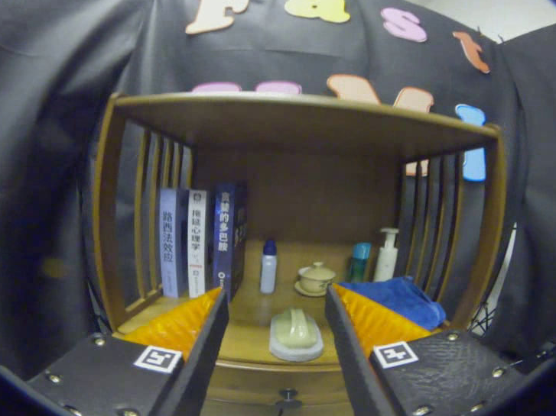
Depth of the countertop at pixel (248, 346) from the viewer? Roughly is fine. 319 mm
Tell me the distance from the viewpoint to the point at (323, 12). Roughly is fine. 600 mm
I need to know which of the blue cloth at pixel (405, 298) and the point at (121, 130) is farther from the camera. The blue cloth at pixel (405, 298)
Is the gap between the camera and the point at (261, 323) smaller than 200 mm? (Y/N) N
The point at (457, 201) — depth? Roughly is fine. 347 mm
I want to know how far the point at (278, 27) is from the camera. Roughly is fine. 606 mm
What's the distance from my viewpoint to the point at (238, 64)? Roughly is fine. 617 mm
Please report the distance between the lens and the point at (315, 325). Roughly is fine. 343 mm
